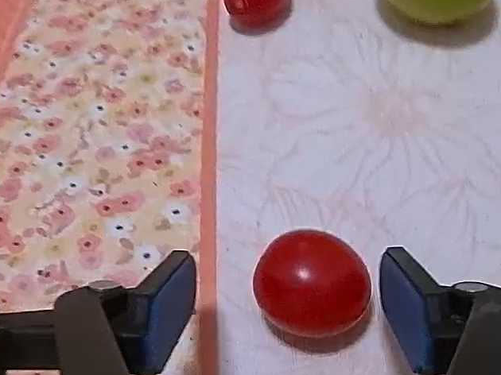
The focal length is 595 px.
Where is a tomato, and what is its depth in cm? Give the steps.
Location: (312, 281)
Endpoints: (311, 229), (311, 344)
Size in the image = 344 - 229 = 115 px
Actual size ~ 3.3 cm
Distance = focal length * actual size / size in the image = 595 * 3.3 / 115 = 17.1 cm
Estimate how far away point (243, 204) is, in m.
0.21
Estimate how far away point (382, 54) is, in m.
0.25
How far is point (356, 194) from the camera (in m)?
0.21
